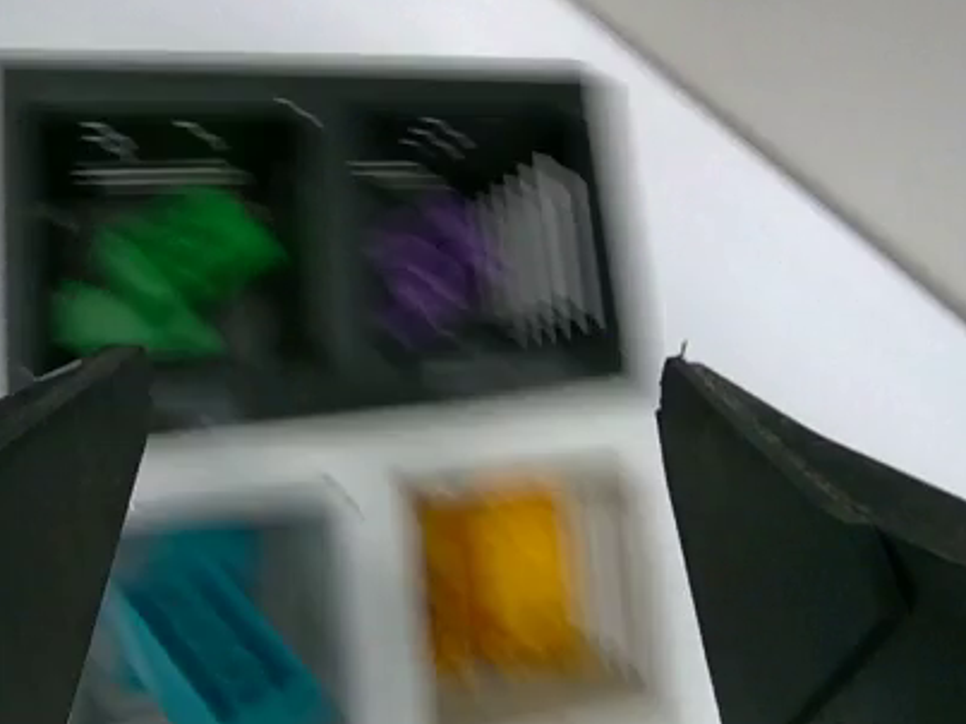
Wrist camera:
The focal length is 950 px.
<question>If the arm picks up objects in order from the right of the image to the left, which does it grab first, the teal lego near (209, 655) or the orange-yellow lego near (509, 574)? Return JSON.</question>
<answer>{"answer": "the orange-yellow lego"}</answer>
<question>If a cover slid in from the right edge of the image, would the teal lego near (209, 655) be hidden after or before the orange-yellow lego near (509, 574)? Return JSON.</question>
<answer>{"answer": "after"}</answer>
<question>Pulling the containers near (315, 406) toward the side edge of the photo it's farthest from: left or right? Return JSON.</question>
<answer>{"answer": "right"}</answer>
